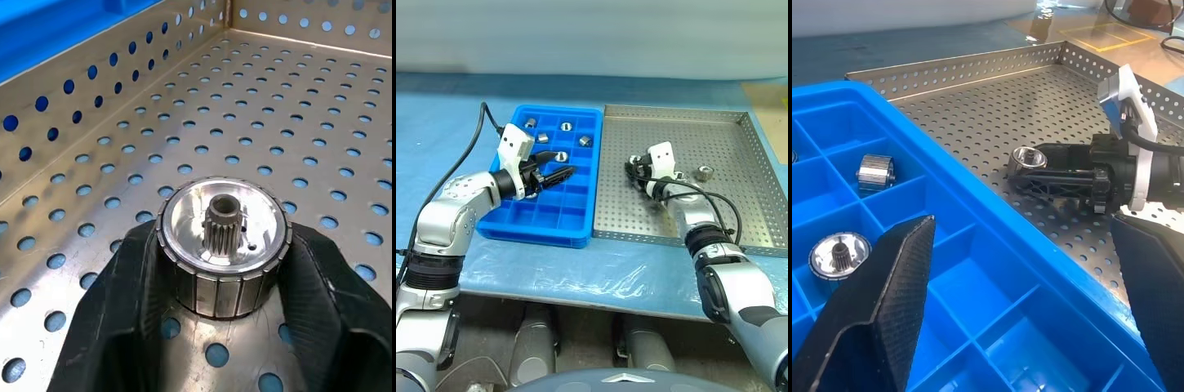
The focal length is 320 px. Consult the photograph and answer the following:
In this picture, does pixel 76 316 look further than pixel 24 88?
No

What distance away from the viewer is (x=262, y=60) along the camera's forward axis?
0.22 m

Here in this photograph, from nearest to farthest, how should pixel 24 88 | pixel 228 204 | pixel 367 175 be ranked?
1. pixel 228 204
2. pixel 24 88
3. pixel 367 175

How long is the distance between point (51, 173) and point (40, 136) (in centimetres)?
1.7

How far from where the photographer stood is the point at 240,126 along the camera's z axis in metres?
0.17

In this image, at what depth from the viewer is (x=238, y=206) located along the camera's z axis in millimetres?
80

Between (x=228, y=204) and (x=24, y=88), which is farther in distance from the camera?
(x=24, y=88)

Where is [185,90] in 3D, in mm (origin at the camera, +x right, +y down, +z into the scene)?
(-6, -62, 191)

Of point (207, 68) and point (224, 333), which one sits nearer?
point (224, 333)

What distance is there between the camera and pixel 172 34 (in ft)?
0.64

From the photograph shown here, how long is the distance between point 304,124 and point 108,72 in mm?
103

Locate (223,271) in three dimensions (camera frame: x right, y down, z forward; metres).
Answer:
(0.006, 0.018, 0.076)

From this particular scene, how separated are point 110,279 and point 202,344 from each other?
38 mm

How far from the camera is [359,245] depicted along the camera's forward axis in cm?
11.6

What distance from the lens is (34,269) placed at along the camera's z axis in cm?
10.7

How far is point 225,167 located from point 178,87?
77 millimetres

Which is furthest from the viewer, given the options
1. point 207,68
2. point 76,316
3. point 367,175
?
point 207,68

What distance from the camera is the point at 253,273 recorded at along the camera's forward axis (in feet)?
0.25

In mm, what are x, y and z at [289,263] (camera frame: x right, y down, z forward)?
(25, 18, 88)

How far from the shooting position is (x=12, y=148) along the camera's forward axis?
4.81 inches

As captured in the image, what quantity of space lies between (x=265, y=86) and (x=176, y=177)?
0.314 ft

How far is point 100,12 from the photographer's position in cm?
15.9

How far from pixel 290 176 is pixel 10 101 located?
0.12 metres
